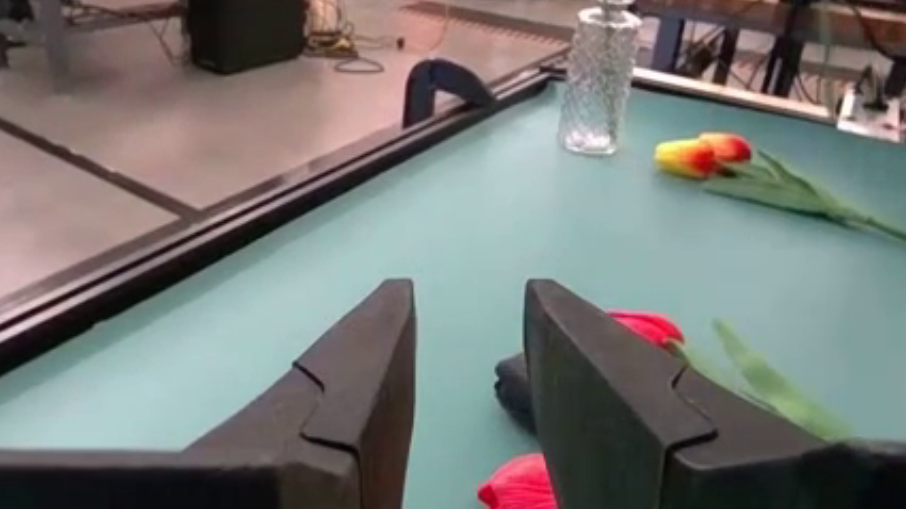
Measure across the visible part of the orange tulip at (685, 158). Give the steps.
Actual span ≈ 4.7 cm
Edges: (655, 158), (715, 158)
Span in pixels = 715 - 655 = 60 px
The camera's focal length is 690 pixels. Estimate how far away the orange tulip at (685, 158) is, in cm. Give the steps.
Distance from the camera = focal length · actual span / span in pixels = 690 · 4.7 / 60 = 54.0 cm
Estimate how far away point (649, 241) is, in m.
0.46
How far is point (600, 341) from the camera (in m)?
0.08
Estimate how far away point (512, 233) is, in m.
0.46
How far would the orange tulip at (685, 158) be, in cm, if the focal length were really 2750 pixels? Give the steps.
Distance from the camera = focal length · actual span / span in pixels = 2750 · 4.7 / 60 = 215.4 cm
